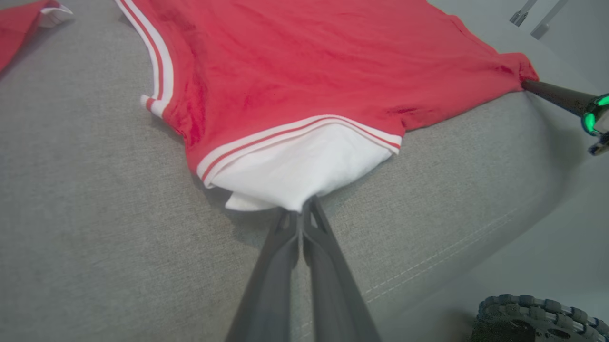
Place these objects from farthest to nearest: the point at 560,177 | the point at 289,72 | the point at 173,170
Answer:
the point at 560,177
the point at 289,72
the point at 173,170

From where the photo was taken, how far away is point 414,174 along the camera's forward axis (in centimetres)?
18.9

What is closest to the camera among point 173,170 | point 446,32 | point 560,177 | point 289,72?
point 173,170

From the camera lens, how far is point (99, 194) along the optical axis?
128 millimetres

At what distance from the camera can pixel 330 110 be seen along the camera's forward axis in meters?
0.177

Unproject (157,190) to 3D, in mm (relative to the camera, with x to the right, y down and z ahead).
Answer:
(-86, 5, 136)

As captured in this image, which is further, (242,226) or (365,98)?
(365,98)

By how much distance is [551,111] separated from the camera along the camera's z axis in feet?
0.981

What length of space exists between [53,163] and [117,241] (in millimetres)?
64

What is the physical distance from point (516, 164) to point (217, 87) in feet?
0.948

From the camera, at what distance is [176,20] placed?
0.202 m

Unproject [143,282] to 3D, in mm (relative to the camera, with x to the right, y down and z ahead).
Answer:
(-83, 52, 118)

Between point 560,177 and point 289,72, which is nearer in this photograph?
point 289,72

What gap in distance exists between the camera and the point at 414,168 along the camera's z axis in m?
0.191

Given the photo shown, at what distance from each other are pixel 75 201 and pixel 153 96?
8.4 cm

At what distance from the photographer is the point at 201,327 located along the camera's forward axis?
0.116 metres

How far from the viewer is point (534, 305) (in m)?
0.355

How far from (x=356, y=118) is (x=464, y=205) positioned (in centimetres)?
11.8

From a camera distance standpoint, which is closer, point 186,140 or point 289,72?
point 186,140

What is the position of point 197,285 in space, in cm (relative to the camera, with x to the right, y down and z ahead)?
(-5.7, 5.6, 12.3)

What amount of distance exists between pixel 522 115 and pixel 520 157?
0.249 feet

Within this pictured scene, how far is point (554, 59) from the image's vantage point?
1.417ft

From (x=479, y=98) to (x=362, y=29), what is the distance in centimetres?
15.3
